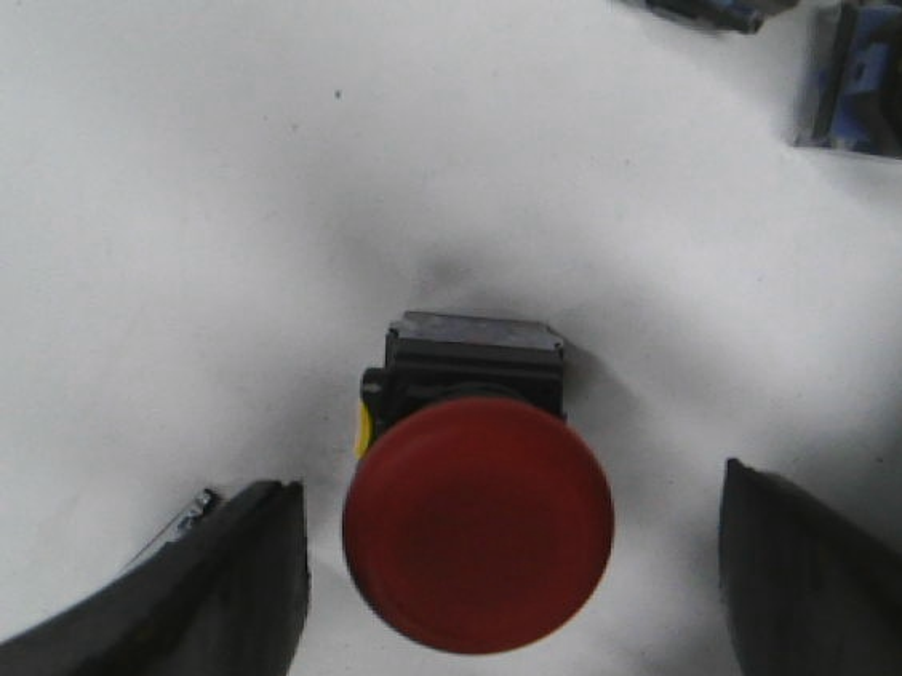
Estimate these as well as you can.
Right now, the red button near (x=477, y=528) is 1.3 centimeters from the gripper tips.
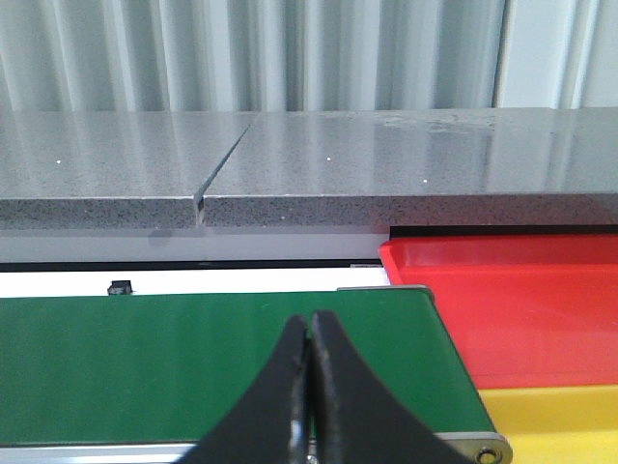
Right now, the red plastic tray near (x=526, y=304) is 42.5 centimeters from the gripper tips.
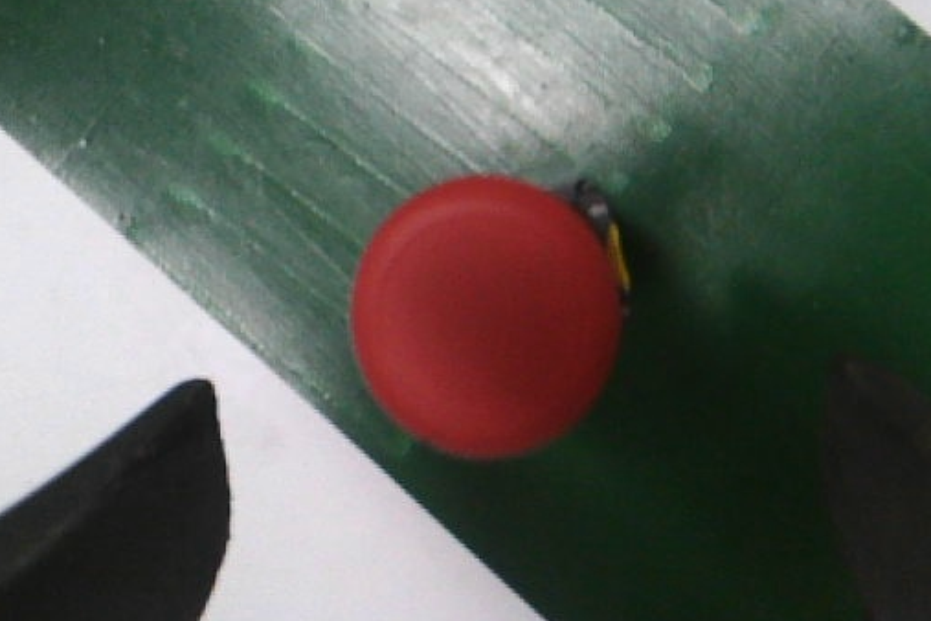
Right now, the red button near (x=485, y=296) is 2.0 centimeters from the gripper tips.
